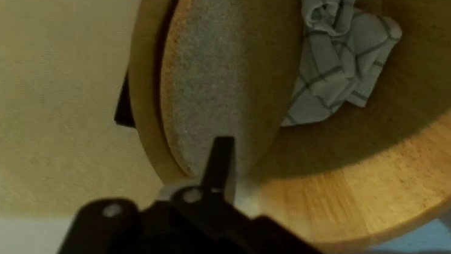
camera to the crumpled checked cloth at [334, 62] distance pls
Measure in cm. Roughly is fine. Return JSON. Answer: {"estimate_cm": 37}
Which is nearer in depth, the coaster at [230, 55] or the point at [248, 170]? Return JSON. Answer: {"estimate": "coaster at [230, 55]"}
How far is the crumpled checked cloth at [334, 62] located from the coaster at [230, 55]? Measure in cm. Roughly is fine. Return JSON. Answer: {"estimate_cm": 12}
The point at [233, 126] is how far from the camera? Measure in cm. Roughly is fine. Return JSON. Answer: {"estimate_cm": 33}
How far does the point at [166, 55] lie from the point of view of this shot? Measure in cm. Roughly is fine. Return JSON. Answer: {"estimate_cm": 25}
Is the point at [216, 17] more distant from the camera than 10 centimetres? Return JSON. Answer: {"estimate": true}
